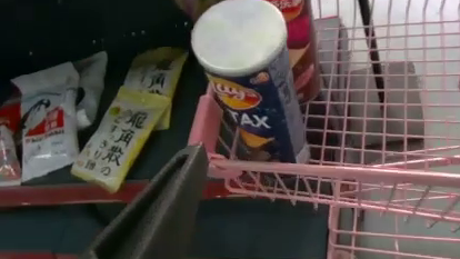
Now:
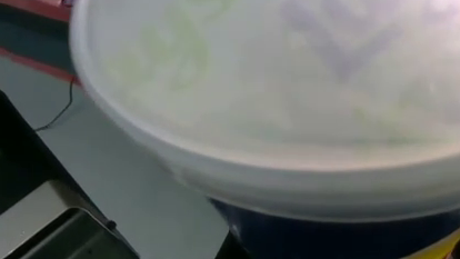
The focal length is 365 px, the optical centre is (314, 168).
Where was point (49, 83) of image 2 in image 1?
out of view
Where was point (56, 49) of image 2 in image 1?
out of view
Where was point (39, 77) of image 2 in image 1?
out of view
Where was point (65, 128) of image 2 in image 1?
out of view
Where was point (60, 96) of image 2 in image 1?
out of view
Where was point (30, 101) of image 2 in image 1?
out of view
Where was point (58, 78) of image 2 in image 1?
out of view
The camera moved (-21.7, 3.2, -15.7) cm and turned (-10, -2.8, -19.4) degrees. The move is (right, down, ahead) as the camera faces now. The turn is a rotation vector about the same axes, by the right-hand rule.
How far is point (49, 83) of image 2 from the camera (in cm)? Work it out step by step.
In image 1: out of view, so can't triangulate
Depth by eye ~ 152.3 cm
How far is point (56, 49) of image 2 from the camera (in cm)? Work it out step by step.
In image 1: out of view, so can't triangulate
Depth by eye ~ 157.4 cm
